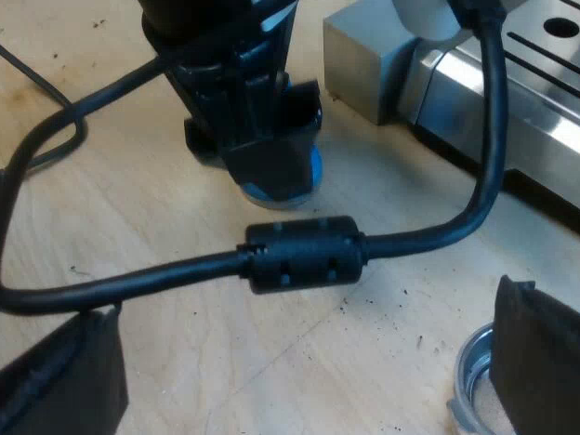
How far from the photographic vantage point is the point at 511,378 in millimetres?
101

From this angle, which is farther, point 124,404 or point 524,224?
point 524,224

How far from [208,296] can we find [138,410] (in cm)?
6.3

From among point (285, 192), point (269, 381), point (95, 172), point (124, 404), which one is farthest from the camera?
point (95, 172)

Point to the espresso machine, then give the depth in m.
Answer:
(520, 94), 0.288 m

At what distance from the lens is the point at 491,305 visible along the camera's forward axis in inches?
10.99

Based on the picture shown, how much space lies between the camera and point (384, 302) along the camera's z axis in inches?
11.09

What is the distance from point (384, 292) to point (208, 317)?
89 mm

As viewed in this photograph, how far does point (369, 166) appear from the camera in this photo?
0.342 m

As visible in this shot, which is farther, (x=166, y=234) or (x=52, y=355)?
(x=166, y=234)

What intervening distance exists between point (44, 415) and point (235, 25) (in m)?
0.155

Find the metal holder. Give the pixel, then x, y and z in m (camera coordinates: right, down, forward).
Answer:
(474, 375), at (0.079, 0.067, 0.242)

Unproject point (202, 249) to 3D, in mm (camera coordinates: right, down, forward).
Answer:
(-48, 17, 309)

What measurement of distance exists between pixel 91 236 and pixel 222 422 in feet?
0.440

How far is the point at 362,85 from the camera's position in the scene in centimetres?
35.1

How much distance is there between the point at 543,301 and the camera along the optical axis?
0.310ft

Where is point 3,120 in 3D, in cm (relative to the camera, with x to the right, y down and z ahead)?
(-19.3, -6.6, 39.0)

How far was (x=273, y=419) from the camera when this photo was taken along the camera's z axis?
248 mm

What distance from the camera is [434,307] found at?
279 mm
